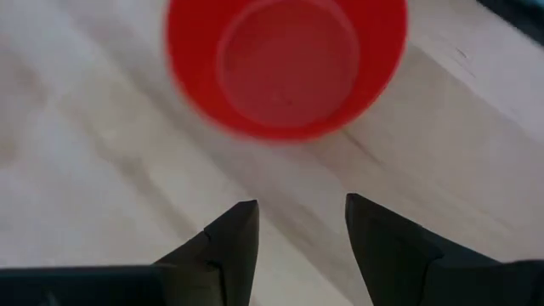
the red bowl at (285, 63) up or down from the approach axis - Up.
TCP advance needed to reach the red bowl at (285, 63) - 9 centimetres.
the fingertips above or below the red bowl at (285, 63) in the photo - Below.
